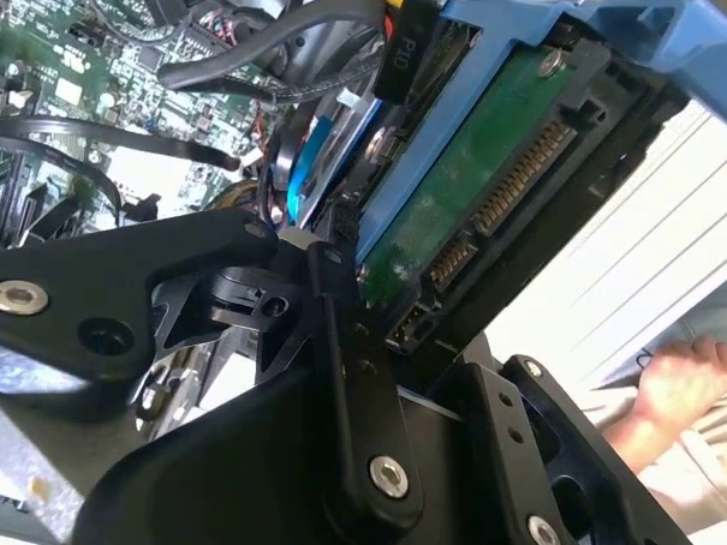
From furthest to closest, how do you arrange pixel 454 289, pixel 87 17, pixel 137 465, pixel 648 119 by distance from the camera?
pixel 87 17 → pixel 454 289 → pixel 648 119 → pixel 137 465

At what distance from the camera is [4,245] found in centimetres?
33.0

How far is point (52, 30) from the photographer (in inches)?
10.54

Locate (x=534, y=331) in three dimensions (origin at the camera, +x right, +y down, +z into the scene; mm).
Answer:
(156, 54, 436)

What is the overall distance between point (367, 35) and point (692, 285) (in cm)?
36.8

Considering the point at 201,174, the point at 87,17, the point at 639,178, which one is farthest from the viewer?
the point at 639,178

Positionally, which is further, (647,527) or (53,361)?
(647,527)

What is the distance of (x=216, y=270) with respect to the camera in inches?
3.82

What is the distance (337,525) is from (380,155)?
11.6 centimetres

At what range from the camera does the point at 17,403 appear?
0.197 ft

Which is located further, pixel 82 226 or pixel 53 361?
pixel 82 226

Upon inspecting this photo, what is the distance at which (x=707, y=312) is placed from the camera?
0.63 m

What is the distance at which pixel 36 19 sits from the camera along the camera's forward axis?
0.868 feet

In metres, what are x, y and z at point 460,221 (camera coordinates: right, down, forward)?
(0.020, -0.011, 0.100)

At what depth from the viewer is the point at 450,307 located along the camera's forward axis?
4.12 inches

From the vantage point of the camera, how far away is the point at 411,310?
0.11 m

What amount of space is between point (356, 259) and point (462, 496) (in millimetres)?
68

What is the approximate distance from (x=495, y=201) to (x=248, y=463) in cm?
6.6

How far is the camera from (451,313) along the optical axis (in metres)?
0.10

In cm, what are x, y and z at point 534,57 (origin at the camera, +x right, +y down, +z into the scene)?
(3.5, -4.4, 9.7)

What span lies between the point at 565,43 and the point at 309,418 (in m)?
0.08

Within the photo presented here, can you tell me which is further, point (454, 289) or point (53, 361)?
point (454, 289)

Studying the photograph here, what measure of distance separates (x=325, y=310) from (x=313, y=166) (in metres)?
0.15
